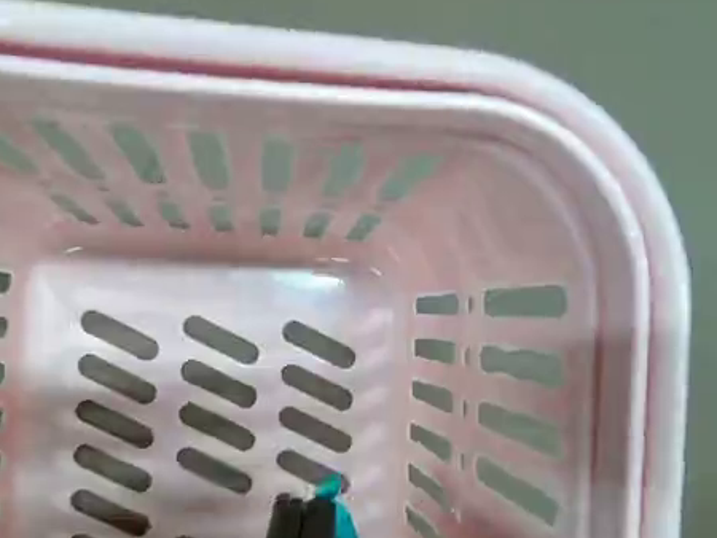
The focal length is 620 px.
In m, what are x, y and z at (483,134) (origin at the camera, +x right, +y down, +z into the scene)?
(0.025, -0.027, 0.129)

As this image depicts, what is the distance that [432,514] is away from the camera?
21.7cm

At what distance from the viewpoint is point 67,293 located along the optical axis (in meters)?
0.246

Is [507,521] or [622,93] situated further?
[622,93]

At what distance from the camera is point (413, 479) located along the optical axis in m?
0.238

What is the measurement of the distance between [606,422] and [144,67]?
0.116 metres

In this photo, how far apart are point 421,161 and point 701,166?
0.716 feet

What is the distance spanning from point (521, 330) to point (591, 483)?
1.77 inches

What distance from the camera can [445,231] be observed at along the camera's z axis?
0.190 meters

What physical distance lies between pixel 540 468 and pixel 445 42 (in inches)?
7.98

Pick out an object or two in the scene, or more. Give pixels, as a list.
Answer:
- small teal snack (338, 521)

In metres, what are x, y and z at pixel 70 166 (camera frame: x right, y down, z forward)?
(-0.074, -0.026, 0.159)

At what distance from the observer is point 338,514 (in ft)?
0.534

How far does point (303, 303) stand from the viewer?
262mm

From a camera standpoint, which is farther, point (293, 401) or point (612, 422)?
point (293, 401)

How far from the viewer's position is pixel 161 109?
4.75 inches

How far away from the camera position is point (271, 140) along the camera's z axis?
0.137 m

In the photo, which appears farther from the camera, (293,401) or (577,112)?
(293,401)
